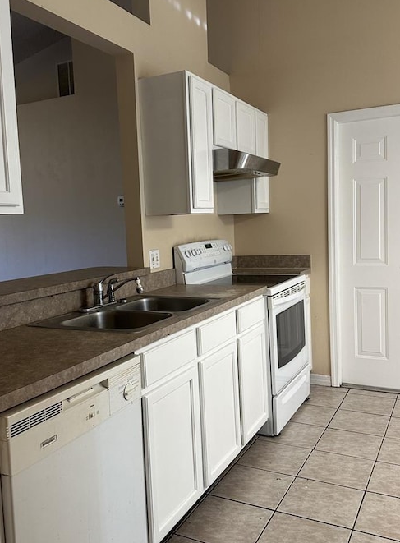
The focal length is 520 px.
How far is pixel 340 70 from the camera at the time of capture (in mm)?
3849

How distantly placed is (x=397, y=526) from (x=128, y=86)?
2604 mm

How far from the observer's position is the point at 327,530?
88.7 inches

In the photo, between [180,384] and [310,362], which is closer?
[180,384]

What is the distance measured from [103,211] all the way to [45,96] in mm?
1462

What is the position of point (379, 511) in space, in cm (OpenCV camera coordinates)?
(81, 109, 239)

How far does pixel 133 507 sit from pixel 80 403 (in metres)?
0.51

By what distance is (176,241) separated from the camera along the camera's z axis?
136 inches

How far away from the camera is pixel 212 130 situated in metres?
3.16

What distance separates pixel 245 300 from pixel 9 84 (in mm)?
1629

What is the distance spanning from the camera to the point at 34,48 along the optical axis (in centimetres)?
536

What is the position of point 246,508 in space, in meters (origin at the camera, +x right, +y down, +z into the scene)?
(0.22, 1.11, 2.44)

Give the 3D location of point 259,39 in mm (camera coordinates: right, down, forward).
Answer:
(463, -1828, 4084)

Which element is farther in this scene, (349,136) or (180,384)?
(349,136)

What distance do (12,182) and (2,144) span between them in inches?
4.9

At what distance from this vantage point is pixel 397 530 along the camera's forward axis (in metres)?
2.24

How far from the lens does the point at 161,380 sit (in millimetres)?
2011

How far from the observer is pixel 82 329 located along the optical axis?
6.60 ft

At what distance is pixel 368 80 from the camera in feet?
12.4

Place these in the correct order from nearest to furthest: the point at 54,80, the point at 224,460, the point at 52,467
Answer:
the point at 52,467 < the point at 224,460 < the point at 54,80

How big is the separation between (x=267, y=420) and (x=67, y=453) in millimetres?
1918

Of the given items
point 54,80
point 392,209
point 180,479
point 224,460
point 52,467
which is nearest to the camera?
point 52,467

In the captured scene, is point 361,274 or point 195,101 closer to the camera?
point 195,101
